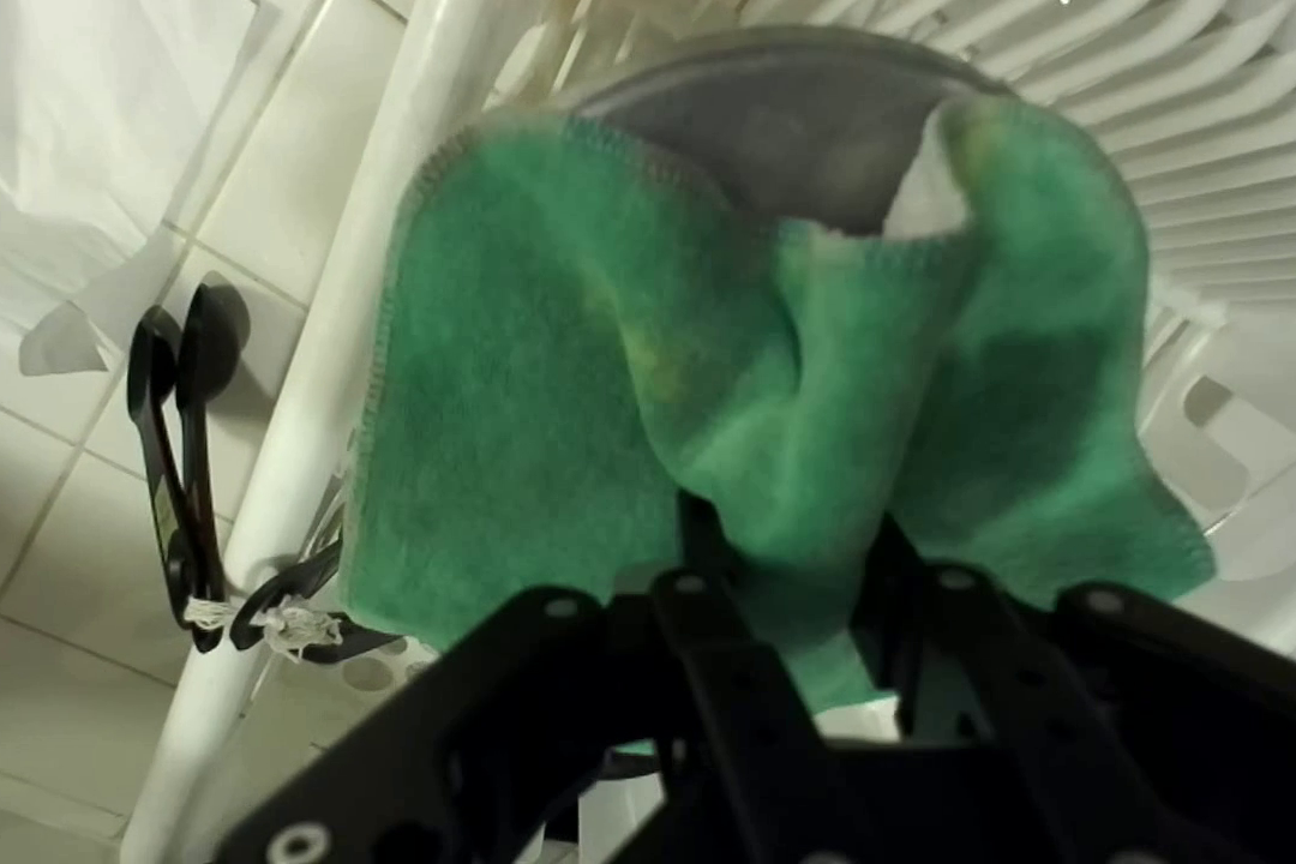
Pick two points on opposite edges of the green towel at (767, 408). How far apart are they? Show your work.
Real size ≈ 13.4 cm
Endpoints: (361, 425), (1135, 394)
Apparent size = √((1135 - 361)² + (425 - 394)²) = 775 px
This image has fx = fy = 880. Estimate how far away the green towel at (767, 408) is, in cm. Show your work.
Depth = focal length · real size / apparent size = 880 · 13.4 / 775 = 15.2 cm
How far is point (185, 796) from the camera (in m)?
0.319
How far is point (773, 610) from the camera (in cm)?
14.8
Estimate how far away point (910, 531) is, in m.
0.161
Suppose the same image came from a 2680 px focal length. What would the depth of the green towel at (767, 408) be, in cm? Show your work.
Depth = focal length · real size / apparent size = 2680 · 13.4 / 775 = 46.3 cm
